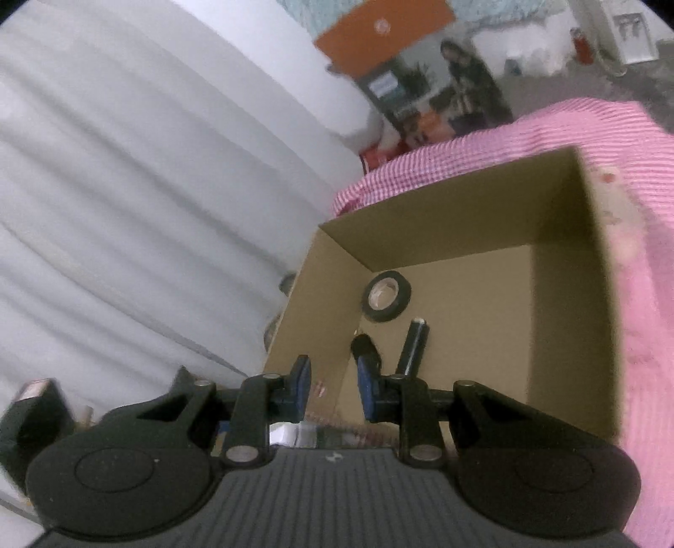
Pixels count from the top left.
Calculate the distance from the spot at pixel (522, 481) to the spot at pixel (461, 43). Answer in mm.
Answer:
1085 mm.
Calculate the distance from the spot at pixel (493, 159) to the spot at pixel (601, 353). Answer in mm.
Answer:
279 mm.
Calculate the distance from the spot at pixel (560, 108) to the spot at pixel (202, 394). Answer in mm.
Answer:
529 mm.
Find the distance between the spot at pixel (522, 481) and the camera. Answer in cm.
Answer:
4.3 cm.
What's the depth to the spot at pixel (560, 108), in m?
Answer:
0.319 m.
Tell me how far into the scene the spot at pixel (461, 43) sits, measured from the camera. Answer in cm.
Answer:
69.8 cm.
